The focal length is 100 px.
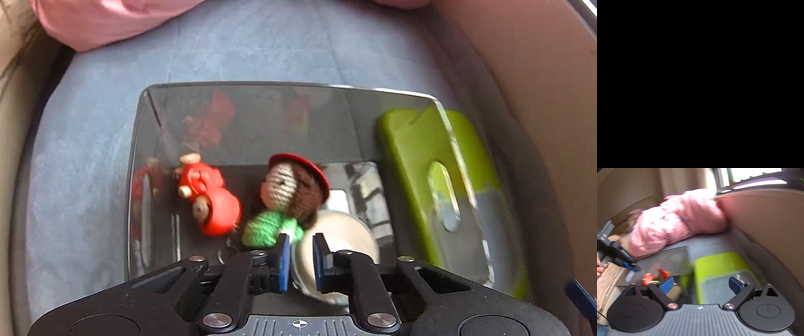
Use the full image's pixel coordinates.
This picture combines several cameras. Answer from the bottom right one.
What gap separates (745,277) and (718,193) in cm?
105.6

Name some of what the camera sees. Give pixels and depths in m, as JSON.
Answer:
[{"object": "lime-green container", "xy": [720, 263], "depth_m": 0.437}]

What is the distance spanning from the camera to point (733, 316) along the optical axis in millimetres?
48

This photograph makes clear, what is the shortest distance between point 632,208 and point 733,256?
216.1cm

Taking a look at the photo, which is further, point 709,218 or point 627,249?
point 627,249

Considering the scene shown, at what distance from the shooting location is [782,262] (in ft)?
0.814

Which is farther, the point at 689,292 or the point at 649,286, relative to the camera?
the point at 689,292

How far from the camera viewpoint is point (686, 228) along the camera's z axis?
0.763 m

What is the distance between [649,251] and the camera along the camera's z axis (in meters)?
0.655

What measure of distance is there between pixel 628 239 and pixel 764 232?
1.305 meters

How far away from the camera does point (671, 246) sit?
78.7cm

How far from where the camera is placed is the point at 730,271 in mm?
384

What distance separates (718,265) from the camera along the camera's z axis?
1.409 ft

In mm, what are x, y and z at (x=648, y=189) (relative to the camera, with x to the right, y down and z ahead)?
(-1029, -1314, 1342)

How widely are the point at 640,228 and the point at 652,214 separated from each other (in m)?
0.160

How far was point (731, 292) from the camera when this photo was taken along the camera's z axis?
0.993 ft

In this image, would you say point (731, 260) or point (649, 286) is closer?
point (649, 286)

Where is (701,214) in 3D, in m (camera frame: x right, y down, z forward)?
(0.001, -0.301, 0.643)
